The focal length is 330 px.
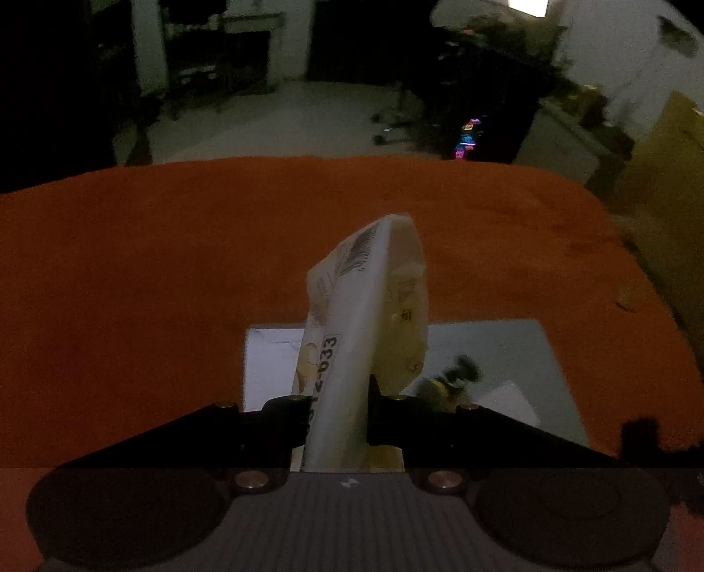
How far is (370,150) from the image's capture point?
1586 millimetres

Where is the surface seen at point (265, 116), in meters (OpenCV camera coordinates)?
(-0.523, -1.246, 1.763)

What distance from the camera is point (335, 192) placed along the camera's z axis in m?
0.527

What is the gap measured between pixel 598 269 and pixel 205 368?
2.307 ft

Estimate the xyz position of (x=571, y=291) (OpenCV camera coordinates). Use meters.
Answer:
(0.382, -0.039, 0.470)

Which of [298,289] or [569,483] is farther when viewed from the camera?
[298,289]

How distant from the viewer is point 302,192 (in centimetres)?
51.5

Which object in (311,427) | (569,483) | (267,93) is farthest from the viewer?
(267,93)

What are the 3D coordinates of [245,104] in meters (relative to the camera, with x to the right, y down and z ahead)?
(-0.721, -1.466, 1.882)

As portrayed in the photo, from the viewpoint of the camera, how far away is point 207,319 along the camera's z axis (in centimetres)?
35.8

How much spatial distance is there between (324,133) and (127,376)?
1753mm

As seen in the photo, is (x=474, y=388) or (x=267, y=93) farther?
(x=267, y=93)

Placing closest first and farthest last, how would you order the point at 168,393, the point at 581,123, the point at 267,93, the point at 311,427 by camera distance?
the point at 311,427 → the point at 168,393 → the point at 581,123 → the point at 267,93

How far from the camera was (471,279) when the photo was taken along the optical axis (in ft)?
1.477

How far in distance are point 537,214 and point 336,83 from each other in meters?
2.447

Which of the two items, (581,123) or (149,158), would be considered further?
(149,158)

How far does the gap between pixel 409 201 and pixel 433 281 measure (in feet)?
0.592

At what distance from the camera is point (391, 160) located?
614 millimetres

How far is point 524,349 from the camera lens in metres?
0.370

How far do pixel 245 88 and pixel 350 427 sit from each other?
270.5cm

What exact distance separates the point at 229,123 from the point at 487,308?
6.373ft

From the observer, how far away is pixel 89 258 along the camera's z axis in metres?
0.380

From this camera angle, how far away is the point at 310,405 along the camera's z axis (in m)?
0.111
